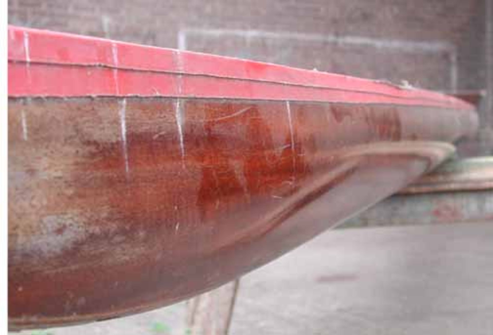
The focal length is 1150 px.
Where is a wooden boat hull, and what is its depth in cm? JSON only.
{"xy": [188, 179], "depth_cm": 269.1}
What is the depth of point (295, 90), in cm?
311.3
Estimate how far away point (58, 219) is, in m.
2.426
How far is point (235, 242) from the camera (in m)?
3.004
